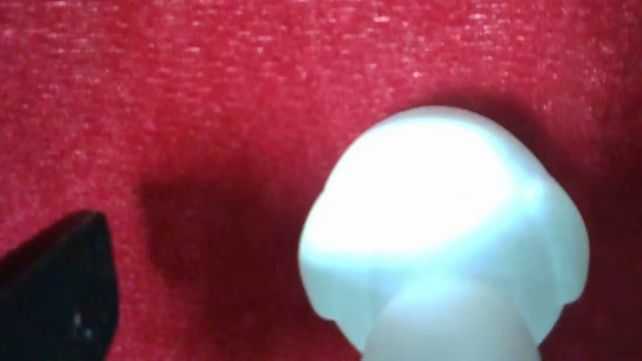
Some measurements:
the bottle up/down offset (gripper frame): Up 1.2 centimeters.
the bottle left-right offset: Right 0.5 centimeters.
